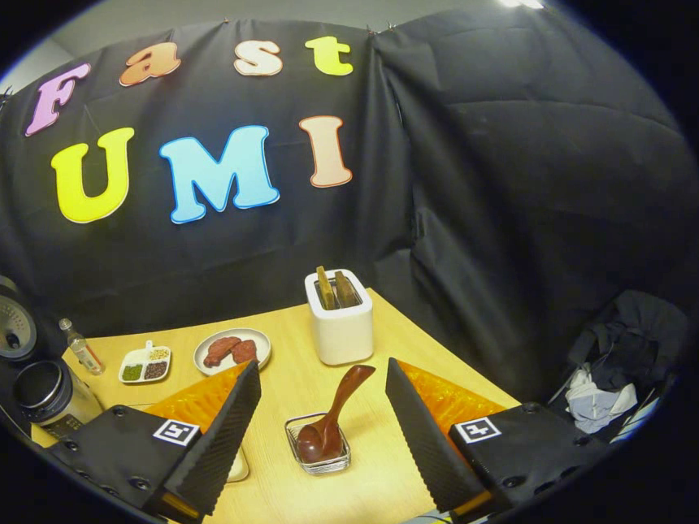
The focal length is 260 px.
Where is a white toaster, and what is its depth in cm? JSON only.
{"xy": [338, 318], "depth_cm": 46.7}
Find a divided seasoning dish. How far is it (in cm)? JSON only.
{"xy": [146, 363], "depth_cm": 52.2}
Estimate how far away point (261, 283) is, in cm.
88.2
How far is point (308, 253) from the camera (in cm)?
93.7
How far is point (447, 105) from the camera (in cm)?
76.2
